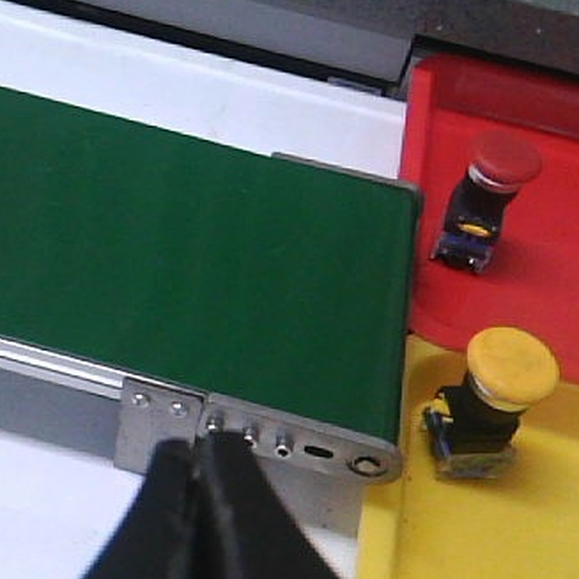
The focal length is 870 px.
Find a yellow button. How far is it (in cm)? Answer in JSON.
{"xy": [512, 367], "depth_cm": 36.0}
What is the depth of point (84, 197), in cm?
40.5
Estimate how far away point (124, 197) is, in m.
0.409
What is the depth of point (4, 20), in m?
0.613
